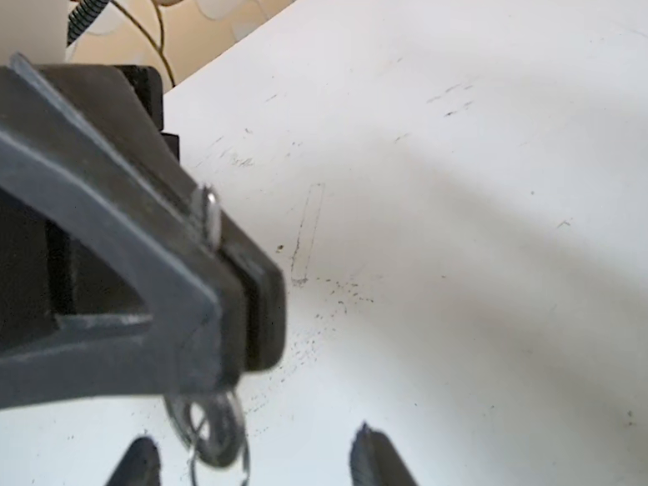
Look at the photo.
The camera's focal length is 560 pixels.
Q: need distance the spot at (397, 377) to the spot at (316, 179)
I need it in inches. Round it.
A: My estimate is 7in.
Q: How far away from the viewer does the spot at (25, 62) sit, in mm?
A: Somewhere near 105mm.
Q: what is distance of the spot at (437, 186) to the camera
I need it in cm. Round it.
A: About 39cm from the camera.
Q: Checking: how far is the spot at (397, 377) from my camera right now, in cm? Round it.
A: I'd estimate 32cm.
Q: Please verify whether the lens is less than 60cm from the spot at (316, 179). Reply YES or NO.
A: YES
